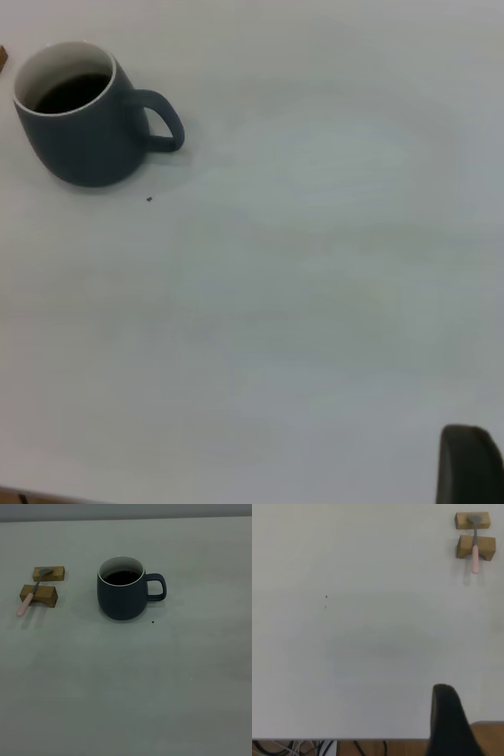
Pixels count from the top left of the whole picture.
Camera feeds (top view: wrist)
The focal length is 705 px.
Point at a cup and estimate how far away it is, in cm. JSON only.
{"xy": [83, 142], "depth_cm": 55.7}
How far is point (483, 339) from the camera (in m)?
0.520
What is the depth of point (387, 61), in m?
0.659
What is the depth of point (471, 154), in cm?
60.3
